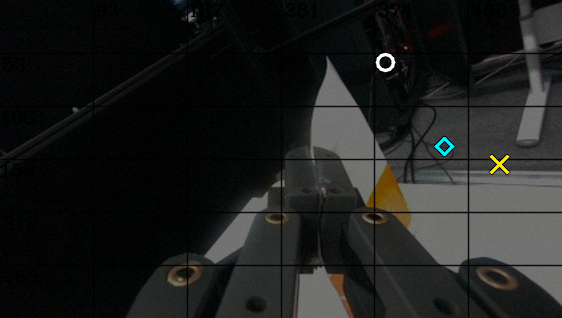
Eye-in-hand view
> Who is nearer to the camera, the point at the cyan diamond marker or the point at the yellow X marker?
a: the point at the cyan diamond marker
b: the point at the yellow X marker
b
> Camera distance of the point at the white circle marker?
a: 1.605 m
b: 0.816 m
a
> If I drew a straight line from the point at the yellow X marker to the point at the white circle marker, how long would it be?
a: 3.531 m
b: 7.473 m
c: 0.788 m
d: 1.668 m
c
